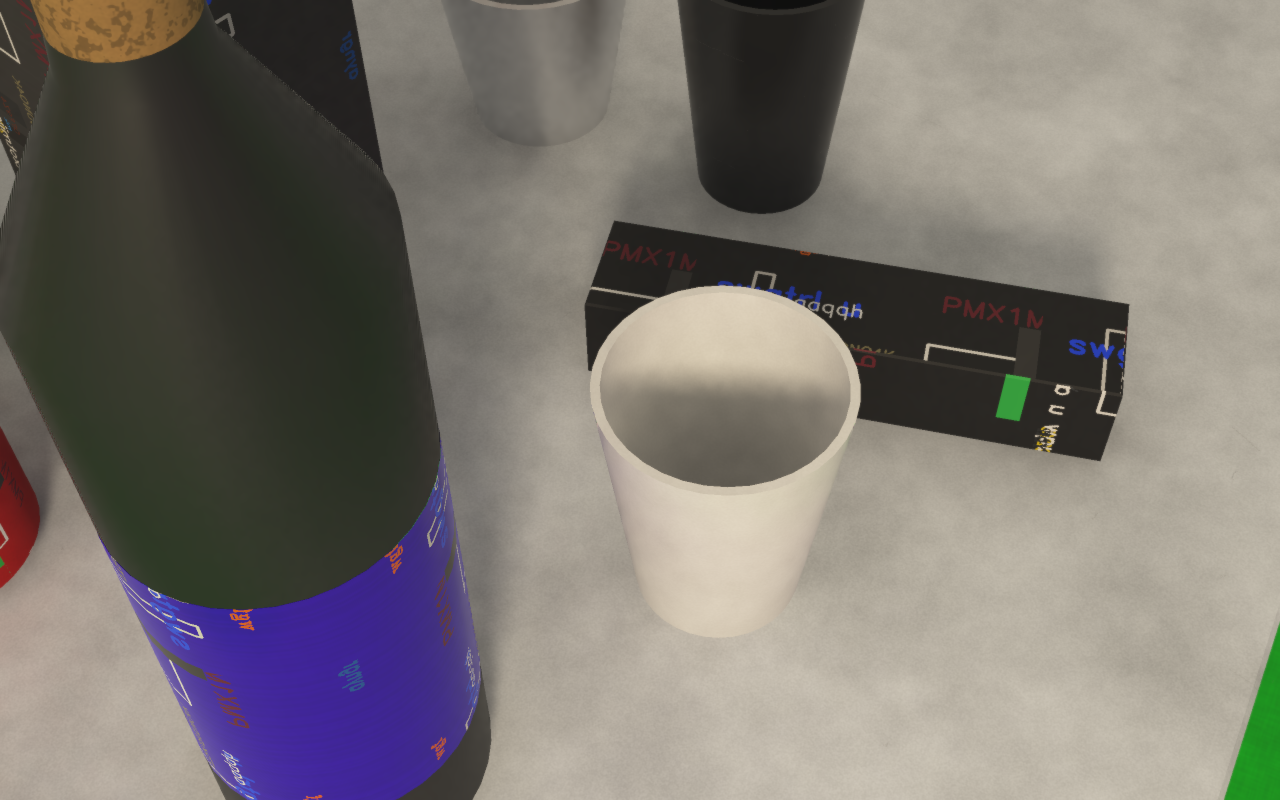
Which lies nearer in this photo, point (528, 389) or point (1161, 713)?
point (1161, 713)

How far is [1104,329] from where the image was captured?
592mm

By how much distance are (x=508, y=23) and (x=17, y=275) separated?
1.142 ft

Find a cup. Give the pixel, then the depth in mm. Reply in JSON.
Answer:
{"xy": [722, 425], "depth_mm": 564}

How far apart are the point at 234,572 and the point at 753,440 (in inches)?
9.14

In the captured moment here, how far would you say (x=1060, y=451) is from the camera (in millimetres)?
604

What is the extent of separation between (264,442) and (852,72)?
462 mm

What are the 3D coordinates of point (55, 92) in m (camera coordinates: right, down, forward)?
(-0.110, -0.058, 0.309)

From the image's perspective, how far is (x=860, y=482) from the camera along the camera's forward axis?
599mm

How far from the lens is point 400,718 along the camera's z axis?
45.1cm

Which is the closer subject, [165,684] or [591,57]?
[165,684]

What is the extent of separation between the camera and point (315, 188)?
0.331 metres

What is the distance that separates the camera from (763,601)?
542mm

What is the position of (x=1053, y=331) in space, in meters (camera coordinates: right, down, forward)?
(0.149, -0.025, 0.592)

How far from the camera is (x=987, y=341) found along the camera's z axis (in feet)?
1.933

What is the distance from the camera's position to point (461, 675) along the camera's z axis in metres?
0.474

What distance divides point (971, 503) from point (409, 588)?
0.251 metres

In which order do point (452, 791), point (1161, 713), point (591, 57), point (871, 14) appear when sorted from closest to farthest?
point (452, 791), point (1161, 713), point (591, 57), point (871, 14)
